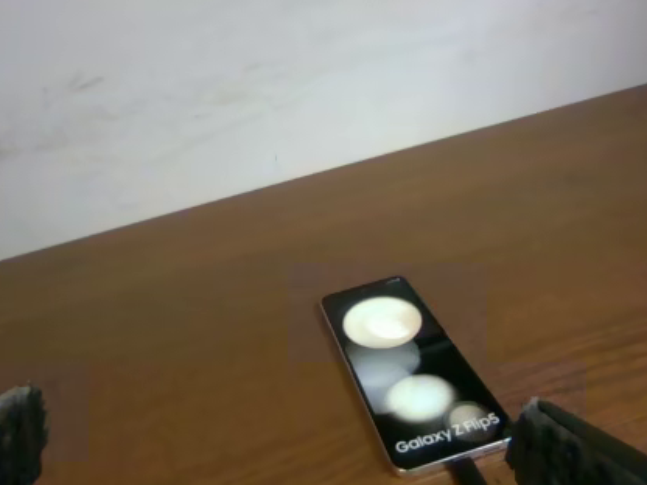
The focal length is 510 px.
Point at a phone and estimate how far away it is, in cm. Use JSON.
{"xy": [434, 409], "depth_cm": 29.0}
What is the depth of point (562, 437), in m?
0.08
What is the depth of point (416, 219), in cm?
48.9
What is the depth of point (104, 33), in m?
0.52
